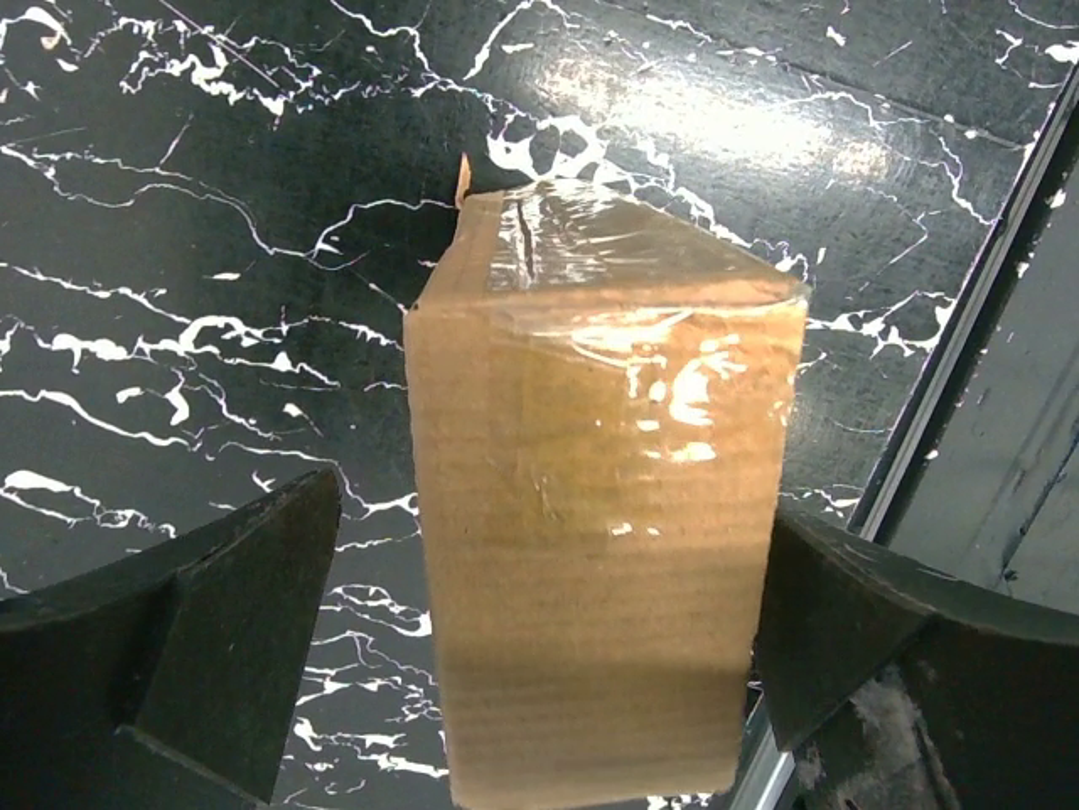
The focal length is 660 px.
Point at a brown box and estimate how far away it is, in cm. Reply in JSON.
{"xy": [601, 353], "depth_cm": 8.1}
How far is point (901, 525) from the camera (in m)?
0.31
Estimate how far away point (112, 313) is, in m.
0.26
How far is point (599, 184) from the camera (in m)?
0.25
